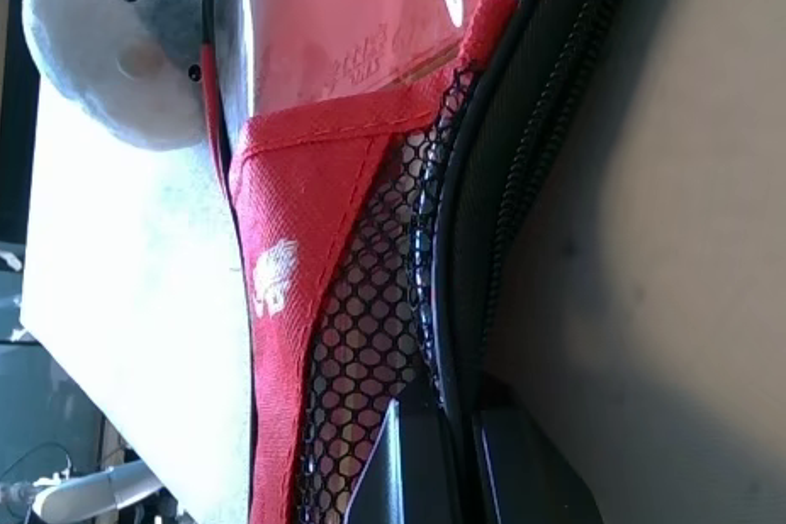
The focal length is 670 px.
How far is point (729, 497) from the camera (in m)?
0.11
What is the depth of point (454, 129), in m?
0.12
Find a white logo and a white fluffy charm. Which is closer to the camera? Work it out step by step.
White logo: pixel (274, 287), depth ≈ 13.8 cm
White fluffy charm: pixel (111, 16), depth ≈ 25.8 cm
Comparison: 13.8 < 25.8
Closer: white logo
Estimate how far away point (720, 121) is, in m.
0.11
